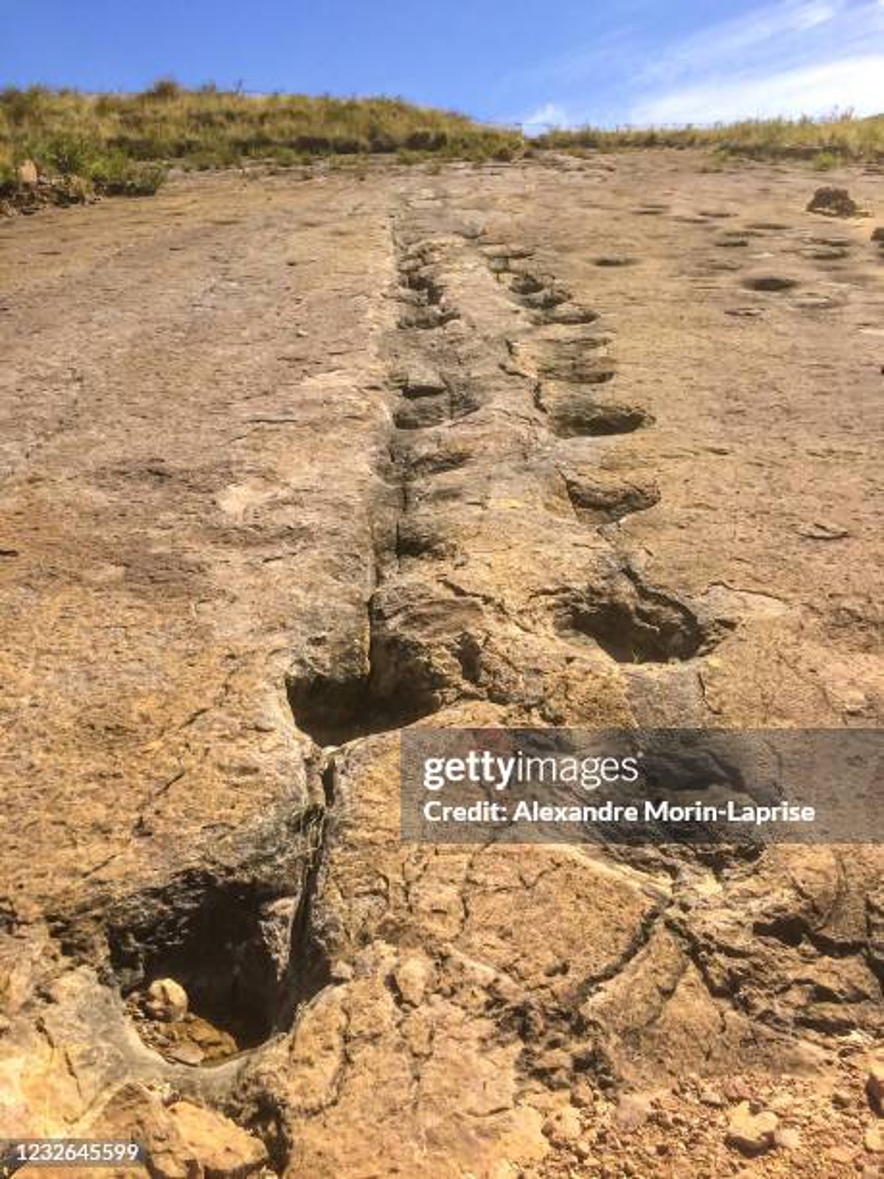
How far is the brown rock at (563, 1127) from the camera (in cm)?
106.6
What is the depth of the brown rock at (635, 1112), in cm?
108.4
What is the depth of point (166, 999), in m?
1.28
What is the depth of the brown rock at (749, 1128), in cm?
105.6
